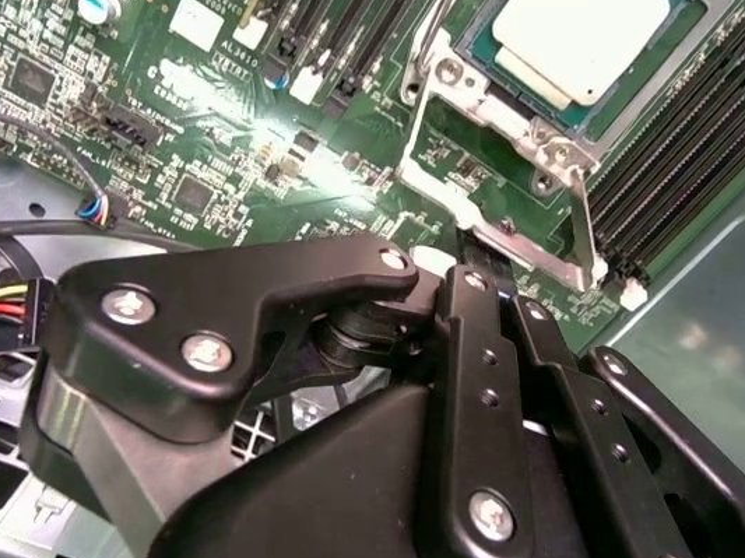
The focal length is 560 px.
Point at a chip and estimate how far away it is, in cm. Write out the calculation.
Position in the image: (194, 195)
Edge pixels: (177, 188), (207, 203)
Size in the image = √((207 − 177)² + (203 − 188)²) = 34 px
Actual size ≈ 1.1 cm
Distance from the camera = focal length × actual size / size in the image = 560 × 1.1 / 34 = 18.1 cm
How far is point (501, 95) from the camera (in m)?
0.18
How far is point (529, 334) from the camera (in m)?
0.12
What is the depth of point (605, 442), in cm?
8.8
